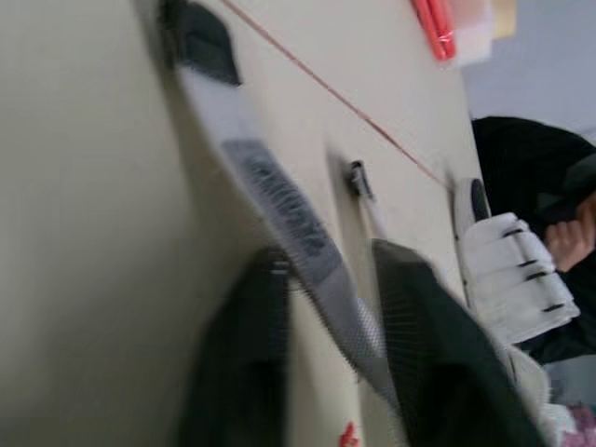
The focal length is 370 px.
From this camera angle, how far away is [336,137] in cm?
15.9

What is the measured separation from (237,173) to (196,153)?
0.047ft

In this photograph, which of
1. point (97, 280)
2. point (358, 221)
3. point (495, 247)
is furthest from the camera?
point (495, 247)

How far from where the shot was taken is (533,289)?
0.962 feet

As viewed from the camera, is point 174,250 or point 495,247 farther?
point 495,247

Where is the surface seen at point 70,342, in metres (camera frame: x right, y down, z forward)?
(-0.038, 0.020, 0.060)

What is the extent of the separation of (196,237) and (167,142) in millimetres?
23

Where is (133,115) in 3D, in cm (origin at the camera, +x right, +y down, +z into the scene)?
(-3.6, -2.4, 8.0)

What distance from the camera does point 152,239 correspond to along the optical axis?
75 millimetres

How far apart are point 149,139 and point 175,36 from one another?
0.02 metres

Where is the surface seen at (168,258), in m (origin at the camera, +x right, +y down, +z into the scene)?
(-0.027, 0.007, 0.077)

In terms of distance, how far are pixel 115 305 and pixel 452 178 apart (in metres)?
0.38

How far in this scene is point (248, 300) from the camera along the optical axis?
7.0 centimetres

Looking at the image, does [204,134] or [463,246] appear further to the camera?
[463,246]

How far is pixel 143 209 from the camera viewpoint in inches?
2.98

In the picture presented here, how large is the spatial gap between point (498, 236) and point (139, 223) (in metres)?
0.32

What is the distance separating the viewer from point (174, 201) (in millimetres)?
82

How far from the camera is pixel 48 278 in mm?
60

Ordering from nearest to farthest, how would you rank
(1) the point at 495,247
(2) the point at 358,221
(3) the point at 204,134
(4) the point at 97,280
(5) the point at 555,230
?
(4) the point at 97,280 → (3) the point at 204,134 → (2) the point at 358,221 → (1) the point at 495,247 → (5) the point at 555,230

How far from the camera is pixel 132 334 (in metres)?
0.07

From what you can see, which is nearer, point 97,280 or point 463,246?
point 97,280

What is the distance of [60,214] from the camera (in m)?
0.06

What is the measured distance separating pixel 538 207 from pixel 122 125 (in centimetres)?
95.3
